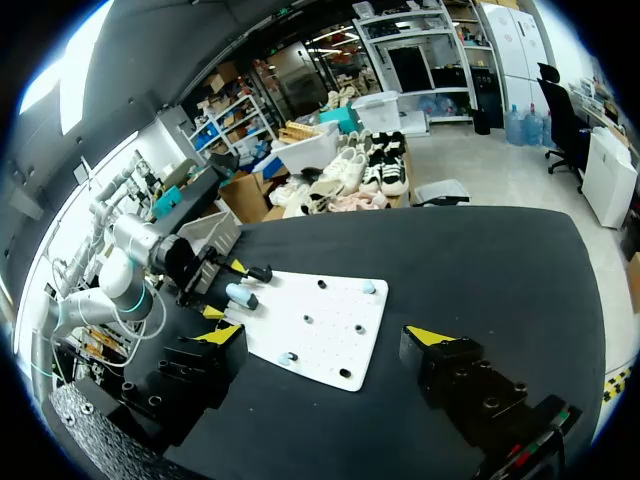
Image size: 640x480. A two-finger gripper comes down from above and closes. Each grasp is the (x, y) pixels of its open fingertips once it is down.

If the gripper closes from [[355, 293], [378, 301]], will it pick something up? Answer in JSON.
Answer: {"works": false, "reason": "slips"}

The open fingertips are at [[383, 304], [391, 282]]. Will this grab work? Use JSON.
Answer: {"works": false, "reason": "misses"}

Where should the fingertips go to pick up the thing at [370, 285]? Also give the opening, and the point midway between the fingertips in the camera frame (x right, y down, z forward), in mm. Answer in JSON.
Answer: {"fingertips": [[366, 300], [374, 279]], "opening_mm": 35, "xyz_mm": [65, 54, 288]}

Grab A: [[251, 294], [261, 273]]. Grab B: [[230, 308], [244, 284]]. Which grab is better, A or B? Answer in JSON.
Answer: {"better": "B", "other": "finger_hits_object"}

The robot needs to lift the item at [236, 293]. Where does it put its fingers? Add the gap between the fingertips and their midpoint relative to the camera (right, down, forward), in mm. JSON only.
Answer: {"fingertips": [[239, 310], [252, 289]], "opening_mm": 46, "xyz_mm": [-140, 87, 350]}

